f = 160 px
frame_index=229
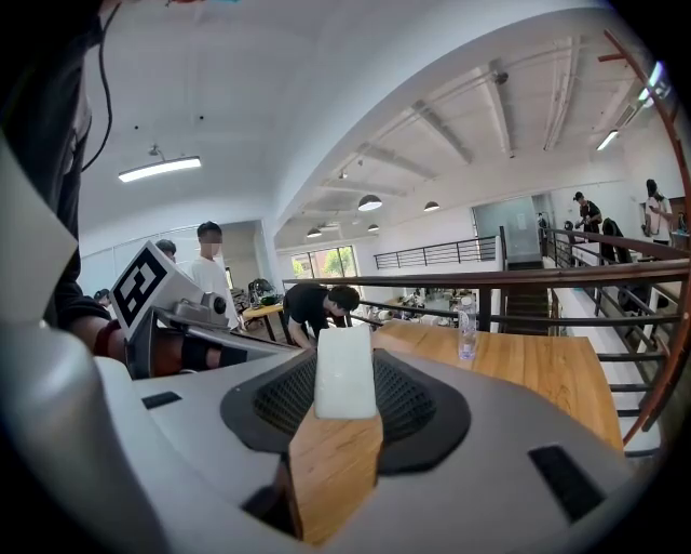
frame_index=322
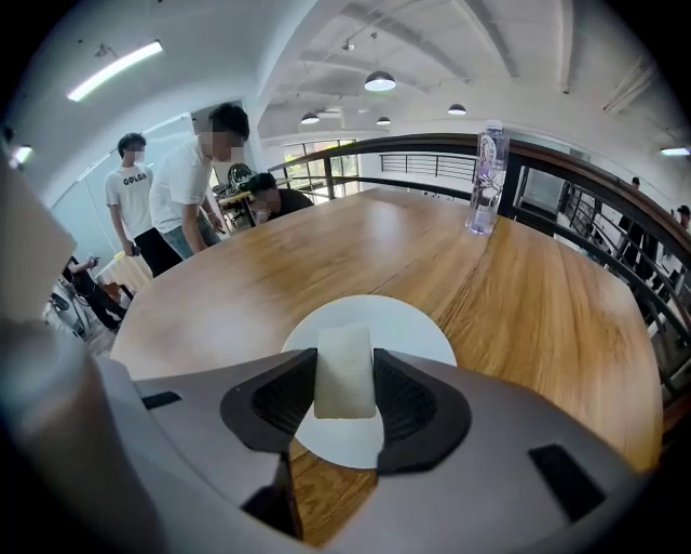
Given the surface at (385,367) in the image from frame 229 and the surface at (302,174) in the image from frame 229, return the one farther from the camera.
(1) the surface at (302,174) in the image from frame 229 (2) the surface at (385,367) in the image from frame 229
1
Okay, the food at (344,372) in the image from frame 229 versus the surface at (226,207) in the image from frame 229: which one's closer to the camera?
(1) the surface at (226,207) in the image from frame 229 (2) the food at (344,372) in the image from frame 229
2
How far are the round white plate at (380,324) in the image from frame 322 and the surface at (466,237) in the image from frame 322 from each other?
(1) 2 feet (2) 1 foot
2
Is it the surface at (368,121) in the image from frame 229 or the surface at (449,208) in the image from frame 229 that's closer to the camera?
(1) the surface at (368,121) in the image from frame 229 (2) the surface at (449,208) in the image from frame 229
1
